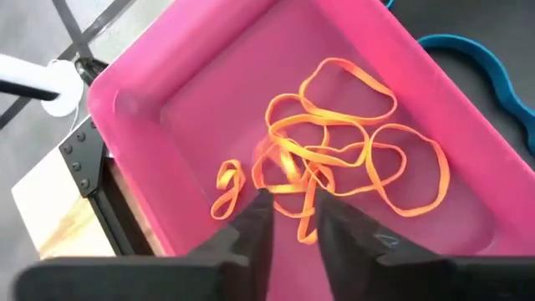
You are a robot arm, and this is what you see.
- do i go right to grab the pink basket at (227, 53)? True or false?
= False
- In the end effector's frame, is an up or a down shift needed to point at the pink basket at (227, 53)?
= Up
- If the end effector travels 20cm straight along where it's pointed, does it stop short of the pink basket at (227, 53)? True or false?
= False
